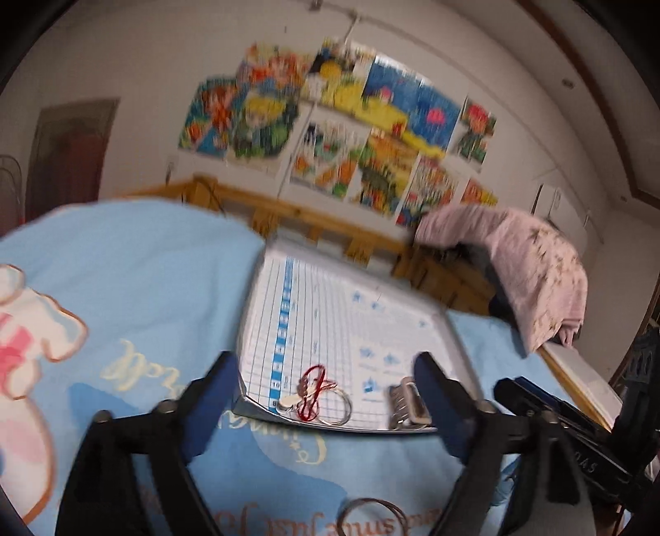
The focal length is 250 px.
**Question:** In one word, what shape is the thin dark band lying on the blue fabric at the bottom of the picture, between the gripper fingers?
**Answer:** Round

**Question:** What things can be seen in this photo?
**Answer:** There is a blue printed bedspread, a shallow white tray holding a red cord and a small metallic item, a wooden bed frame, a pink cloth, colorful pictures on the wall, and black gripper fingers.

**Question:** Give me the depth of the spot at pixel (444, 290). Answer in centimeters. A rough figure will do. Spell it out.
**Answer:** One hundred one centimetres.

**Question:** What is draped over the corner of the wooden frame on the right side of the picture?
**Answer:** It is a pink cloth with a floral pattern.

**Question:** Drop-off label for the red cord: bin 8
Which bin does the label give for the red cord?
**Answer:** Bin 8

